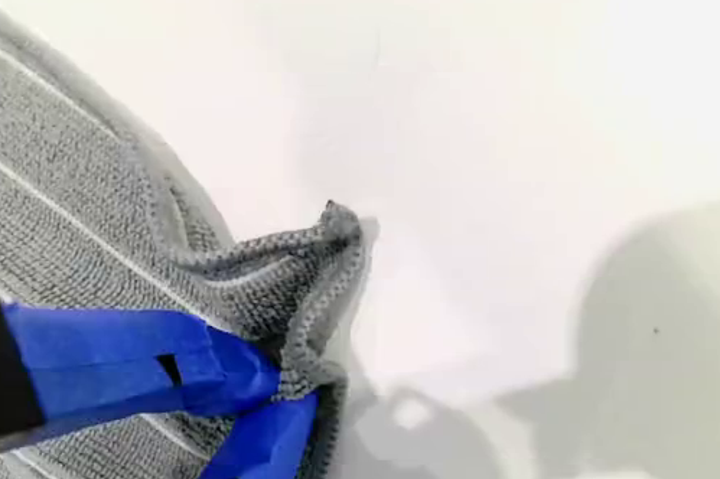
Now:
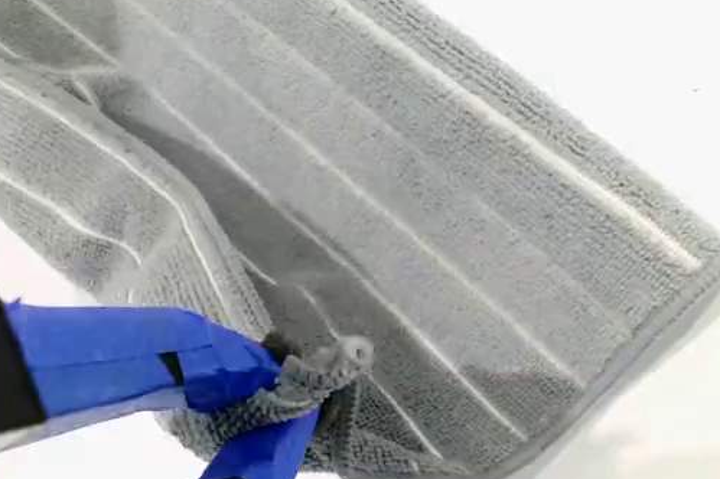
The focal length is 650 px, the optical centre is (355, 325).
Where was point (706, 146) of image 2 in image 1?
out of view
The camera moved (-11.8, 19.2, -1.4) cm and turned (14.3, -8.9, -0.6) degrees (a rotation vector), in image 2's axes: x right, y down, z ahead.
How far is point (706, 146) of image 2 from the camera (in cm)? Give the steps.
Match in image 1: out of view, so can't triangulate
Depth ≈ 16.5 cm
